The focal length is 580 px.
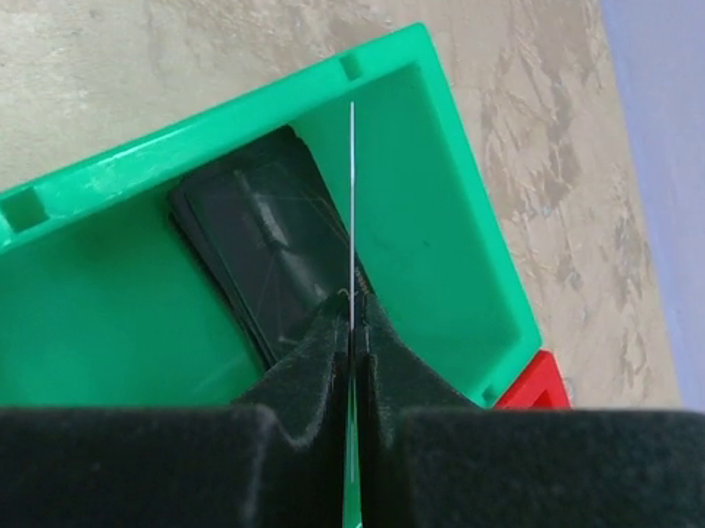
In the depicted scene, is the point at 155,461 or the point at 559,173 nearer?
the point at 155,461

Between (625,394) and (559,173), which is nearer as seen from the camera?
(559,173)

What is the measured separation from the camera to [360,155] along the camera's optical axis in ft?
0.67

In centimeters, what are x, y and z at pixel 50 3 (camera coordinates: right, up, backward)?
(-9.6, 8.3, -17.9)

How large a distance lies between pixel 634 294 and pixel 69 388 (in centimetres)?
37.0

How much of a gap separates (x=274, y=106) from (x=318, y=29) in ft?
0.40

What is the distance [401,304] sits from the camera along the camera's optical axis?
232 millimetres

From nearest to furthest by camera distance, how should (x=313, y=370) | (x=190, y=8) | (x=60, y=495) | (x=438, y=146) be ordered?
(x=60, y=495), (x=313, y=370), (x=438, y=146), (x=190, y=8)

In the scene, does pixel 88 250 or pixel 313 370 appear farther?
pixel 88 250

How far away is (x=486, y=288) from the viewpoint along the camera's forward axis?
0.20 meters

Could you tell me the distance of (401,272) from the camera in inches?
8.80

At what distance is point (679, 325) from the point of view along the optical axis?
1.449 ft

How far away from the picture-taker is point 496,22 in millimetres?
322

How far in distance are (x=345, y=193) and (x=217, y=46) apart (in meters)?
0.07

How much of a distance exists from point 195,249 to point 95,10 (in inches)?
3.39

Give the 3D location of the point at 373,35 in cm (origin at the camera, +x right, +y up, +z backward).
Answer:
(1.0, 10.7, -26.4)

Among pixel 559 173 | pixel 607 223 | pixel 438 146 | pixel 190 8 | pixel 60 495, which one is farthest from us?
pixel 607 223

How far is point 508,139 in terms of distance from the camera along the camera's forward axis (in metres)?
0.33

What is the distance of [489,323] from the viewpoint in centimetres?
20.4

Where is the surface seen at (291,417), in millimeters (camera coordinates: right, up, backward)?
(-8, -19, -73)

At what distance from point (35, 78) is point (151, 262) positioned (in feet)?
0.22

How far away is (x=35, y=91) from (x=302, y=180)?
9.4cm

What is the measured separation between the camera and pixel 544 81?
0.35 metres
